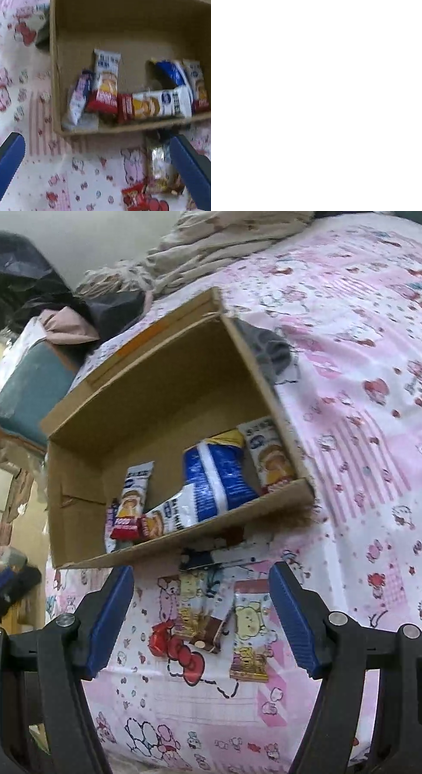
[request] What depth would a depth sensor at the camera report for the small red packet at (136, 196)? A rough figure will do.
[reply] It's about 23 cm away.
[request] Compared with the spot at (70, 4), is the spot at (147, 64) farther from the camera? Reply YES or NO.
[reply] YES.
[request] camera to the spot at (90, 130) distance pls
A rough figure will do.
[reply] Close to 16 cm.
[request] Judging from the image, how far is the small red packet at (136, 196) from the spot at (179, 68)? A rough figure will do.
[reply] The distance is about 20 cm.
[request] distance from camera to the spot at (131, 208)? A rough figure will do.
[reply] Looks like 22 cm.
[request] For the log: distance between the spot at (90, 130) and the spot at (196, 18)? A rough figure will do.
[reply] About 29 cm, straight-line.
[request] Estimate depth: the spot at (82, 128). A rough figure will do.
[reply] I'd estimate 25 cm.
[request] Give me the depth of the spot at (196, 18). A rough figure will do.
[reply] Roughly 28 cm.
